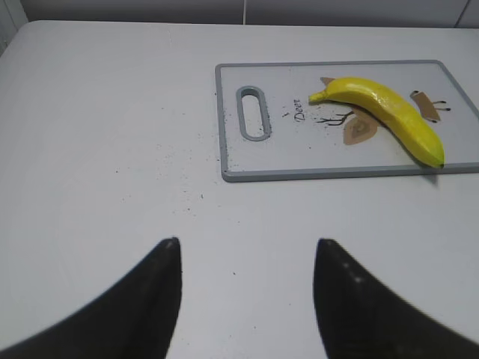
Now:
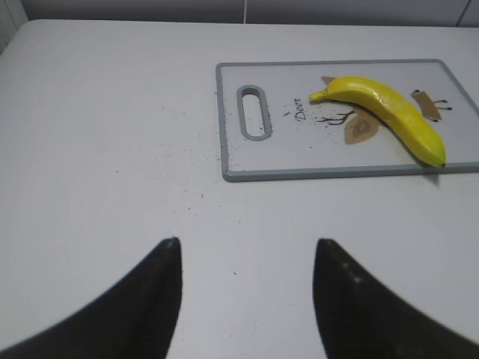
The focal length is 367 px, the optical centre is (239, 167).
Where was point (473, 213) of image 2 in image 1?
[472, 213]
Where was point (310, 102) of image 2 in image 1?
[310, 102]
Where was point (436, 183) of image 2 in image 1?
[435, 183]
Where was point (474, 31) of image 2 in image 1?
[473, 32]
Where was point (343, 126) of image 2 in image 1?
[342, 127]
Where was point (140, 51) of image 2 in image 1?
[140, 52]
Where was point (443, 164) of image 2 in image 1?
[442, 165]
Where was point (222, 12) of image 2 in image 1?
[222, 13]
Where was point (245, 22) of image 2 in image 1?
[244, 22]
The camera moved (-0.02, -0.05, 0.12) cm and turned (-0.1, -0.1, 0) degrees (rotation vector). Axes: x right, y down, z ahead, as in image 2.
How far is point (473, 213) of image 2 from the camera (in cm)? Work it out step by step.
In image 1: (472, 213)
Lens distortion: small
Without the rotation = (472, 213) rotated by (0.1, 0.1, 0) degrees = (473, 212)
Disparity in y = 212 - 213 = -1 px, too small to triangulate
Estimated depth ≈ 41.4 cm
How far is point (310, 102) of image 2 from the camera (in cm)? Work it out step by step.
In image 1: (310, 102)
Lens distortion: small
Without the rotation = (310, 102) rotated by (0.1, 0.1, 0) degrees = (311, 101)
Disparity in x = 311 - 310 = 1 px, too small to triangulate
Estimated depth ≈ 51.7 cm
